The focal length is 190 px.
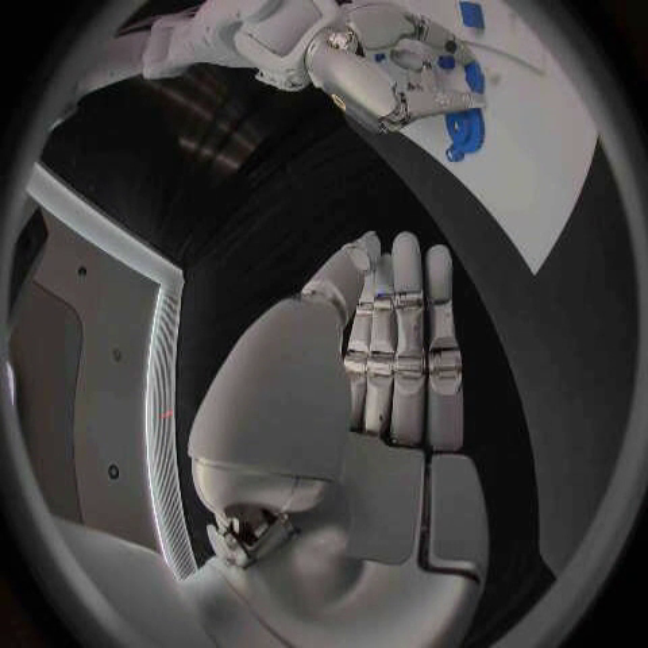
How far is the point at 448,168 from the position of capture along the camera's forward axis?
20.3 cm

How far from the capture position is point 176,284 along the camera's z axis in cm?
127.8
